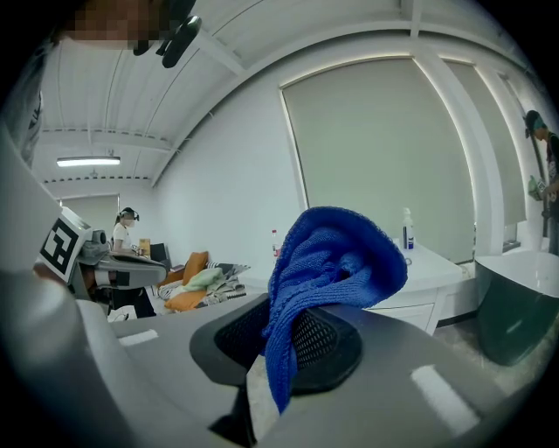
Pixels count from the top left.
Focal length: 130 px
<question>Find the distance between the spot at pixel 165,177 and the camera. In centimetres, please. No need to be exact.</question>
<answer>Its depth is about 229 cm.</answer>
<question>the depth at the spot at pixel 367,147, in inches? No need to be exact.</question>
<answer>It's about 33 in away.</answer>
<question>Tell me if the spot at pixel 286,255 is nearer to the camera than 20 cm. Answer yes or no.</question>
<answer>Yes</answer>
